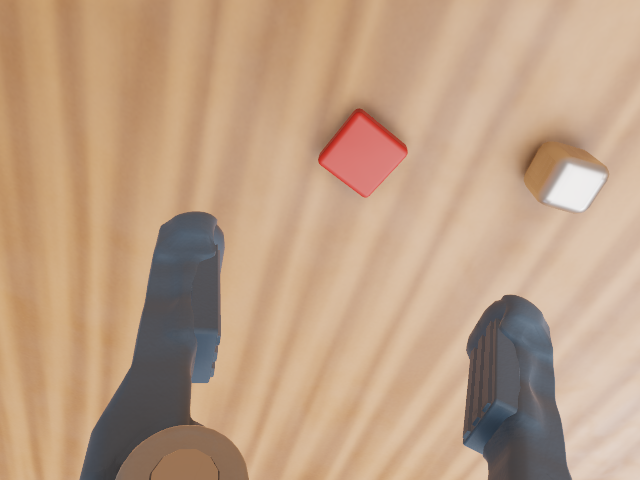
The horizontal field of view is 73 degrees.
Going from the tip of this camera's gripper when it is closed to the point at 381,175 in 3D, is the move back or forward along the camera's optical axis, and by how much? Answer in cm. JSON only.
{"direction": "forward", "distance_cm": 9.8}

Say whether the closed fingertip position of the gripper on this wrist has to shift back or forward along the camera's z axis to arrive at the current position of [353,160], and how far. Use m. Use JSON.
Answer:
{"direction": "forward", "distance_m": 0.095}

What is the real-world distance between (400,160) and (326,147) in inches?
1.49

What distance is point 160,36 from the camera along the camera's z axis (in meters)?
0.206

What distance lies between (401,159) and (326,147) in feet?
0.125

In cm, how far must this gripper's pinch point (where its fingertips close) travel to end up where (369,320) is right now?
17.0

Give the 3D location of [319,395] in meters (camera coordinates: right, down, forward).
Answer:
(0.000, 0.119, 0.328)

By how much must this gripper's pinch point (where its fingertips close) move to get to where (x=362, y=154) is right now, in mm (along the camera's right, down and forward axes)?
(12, -55, 93)

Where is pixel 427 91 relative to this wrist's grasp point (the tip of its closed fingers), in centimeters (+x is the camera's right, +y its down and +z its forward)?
(4.3, -8.4, 8.6)

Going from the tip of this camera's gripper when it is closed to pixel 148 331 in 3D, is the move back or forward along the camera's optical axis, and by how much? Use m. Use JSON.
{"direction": "back", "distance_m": 0.041}

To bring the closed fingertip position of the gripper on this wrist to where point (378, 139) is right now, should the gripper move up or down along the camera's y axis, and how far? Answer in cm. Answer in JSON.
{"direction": "up", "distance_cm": 6.1}

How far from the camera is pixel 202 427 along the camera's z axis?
6.6cm

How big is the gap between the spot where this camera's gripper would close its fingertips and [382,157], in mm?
109

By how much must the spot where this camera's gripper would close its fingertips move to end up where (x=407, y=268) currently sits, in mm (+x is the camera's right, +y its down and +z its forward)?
(44, 5, 140)

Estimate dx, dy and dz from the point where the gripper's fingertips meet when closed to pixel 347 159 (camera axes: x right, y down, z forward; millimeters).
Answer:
(5, -53, 95)

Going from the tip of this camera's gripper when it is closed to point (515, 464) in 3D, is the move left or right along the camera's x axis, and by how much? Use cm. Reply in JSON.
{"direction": "right", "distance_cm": 2.7}

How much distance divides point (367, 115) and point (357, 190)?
0.038 m

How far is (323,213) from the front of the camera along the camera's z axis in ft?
0.812

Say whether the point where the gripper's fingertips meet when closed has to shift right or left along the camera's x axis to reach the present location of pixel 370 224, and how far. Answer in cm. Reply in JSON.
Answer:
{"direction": "right", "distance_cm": 2.0}

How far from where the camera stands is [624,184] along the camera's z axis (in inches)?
8.79
